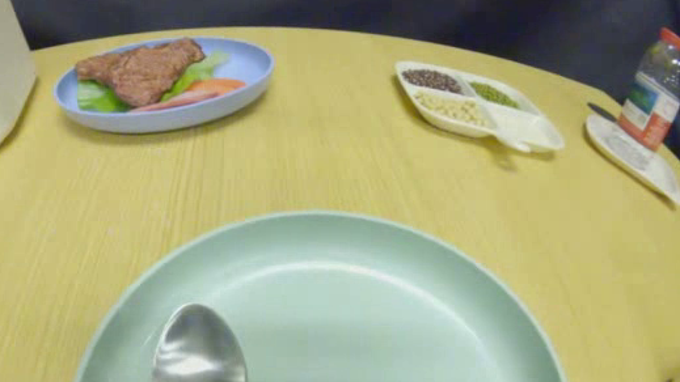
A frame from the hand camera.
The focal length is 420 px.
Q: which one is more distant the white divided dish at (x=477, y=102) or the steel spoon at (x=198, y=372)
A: the white divided dish
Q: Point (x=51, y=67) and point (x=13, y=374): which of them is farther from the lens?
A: point (x=51, y=67)
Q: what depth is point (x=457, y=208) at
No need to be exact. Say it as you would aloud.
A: twenty-nine centimetres
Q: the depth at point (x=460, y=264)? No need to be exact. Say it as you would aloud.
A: twenty-one centimetres
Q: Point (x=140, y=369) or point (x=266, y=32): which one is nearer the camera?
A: point (x=140, y=369)
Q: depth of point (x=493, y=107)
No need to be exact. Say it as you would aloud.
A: forty-one centimetres
